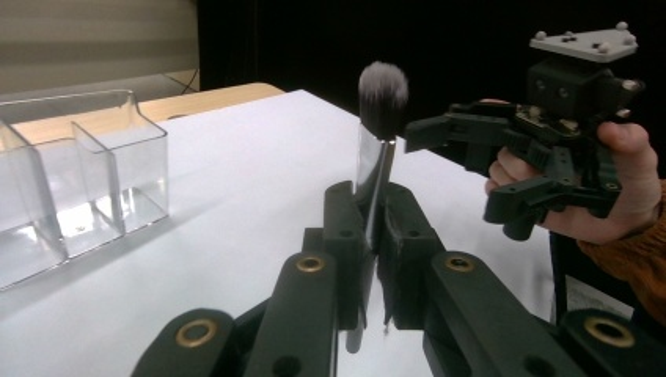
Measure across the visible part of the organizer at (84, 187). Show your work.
True size ≈ 12.0 cm
Edge pixels: (84, 95), (84, 253)
Size in the image = 253 - 95 = 158 px
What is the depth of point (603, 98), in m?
0.225
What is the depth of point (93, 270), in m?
0.250
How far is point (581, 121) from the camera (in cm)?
23.3
